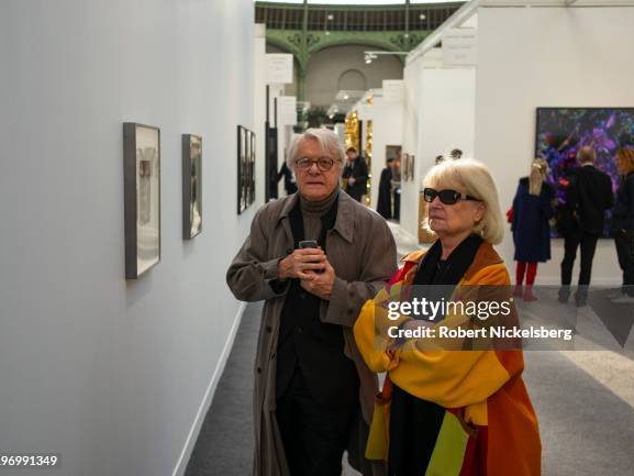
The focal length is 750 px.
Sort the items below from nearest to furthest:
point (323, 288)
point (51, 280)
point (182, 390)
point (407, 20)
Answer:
1. point (51, 280)
2. point (323, 288)
3. point (182, 390)
4. point (407, 20)

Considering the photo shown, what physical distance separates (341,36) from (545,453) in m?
47.3

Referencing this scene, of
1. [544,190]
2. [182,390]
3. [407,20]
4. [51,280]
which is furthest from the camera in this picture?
[407,20]

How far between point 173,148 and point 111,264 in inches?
64.4

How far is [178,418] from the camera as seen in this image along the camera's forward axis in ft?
14.9

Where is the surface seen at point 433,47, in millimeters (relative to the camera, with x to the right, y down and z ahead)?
(2552, -4165, 16541)

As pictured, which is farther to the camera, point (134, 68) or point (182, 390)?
point (182, 390)

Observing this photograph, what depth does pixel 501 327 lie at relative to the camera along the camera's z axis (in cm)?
238

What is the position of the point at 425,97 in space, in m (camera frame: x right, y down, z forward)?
(2.42, -3.13, 16.81)

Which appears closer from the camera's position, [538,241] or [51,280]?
[51,280]

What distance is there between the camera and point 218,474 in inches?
184

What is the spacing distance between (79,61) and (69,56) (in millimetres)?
112

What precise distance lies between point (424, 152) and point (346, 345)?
14.2 meters

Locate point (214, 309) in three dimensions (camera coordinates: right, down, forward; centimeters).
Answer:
(-91, 63, 669)

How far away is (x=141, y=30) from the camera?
3.44 meters

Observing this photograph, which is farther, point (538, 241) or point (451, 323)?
point (538, 241)

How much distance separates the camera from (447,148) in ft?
55.3

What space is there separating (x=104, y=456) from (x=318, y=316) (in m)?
0.98

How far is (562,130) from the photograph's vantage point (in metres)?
11.6

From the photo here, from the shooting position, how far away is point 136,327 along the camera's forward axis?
3.39 meters

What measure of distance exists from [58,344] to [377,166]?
22296mm

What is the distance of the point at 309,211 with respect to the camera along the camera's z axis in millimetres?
3213

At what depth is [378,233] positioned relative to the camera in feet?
10.5
